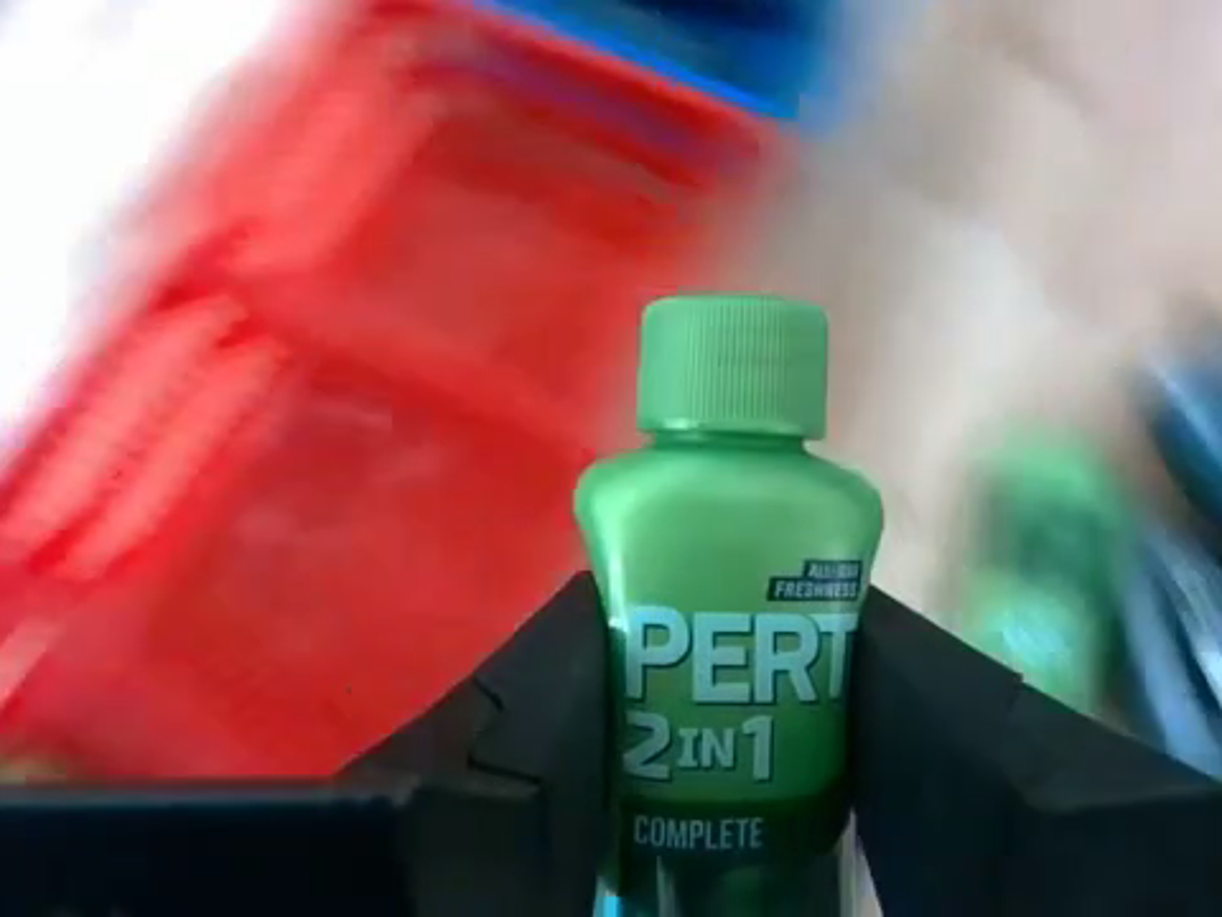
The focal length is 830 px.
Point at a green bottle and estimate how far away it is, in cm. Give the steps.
Position in the image: (729, 526)
Edges: (604, 606), (859, 606)
Apparent size = 859 - 604 = 255 px
Actual size: about 2.7 cm
Distance = focal length * actual size / apparent size = 830 * 2.7 / 255 = 8.8 cm
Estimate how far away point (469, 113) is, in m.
0.31
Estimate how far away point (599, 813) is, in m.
0.09
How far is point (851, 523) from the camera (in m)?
0.09
